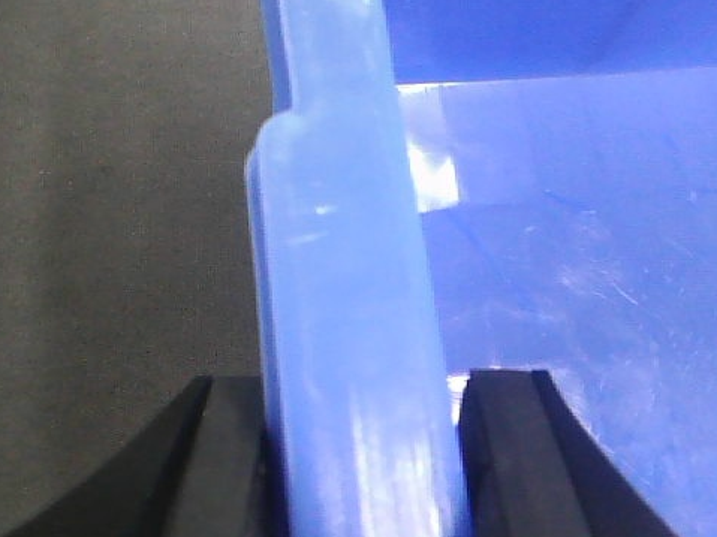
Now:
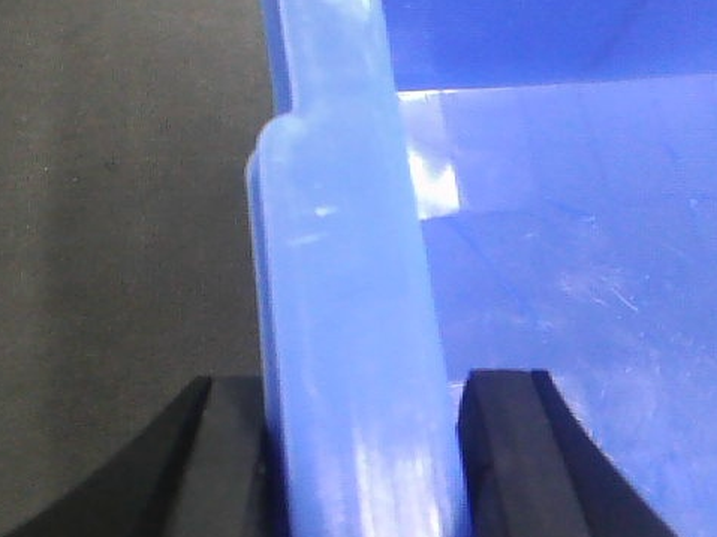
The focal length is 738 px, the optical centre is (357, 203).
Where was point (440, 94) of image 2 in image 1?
[440, 88]
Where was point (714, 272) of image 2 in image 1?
[714, 263]
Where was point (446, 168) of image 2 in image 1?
[446, 160]
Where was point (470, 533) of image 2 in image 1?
on the gripper
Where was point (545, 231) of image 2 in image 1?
[545, 223]
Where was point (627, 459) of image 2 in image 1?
[629, 450]
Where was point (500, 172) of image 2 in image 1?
[500, 165]
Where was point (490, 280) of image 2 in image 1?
[490, 273]
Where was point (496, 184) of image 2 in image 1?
[495, 177]
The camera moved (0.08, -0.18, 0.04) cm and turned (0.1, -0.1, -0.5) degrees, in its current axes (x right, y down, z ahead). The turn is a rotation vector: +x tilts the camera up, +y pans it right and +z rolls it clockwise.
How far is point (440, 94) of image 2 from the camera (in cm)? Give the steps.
Match in image 1: (440, 88)
Lens distortion: small
Without the rotation = (440, 88) rotated by (-0.1, 0.1, 0.5) degrees = (442, 90)
Shift in y = 90 − 94 = -4 px, too small to triangulate
Depth by eye ≈ 32.5 cm
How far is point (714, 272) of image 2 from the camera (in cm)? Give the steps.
Match in image 1: (714, 263)
Lens distortion: small
Without the rotation = (714, 263) rotated by (-0.1, 0.1, 0.5) degrees = (715, 267)
Shift in y = 267 − 272 = -5 px, too small to triangulate
Depth by eye ≈ 30.2 cm
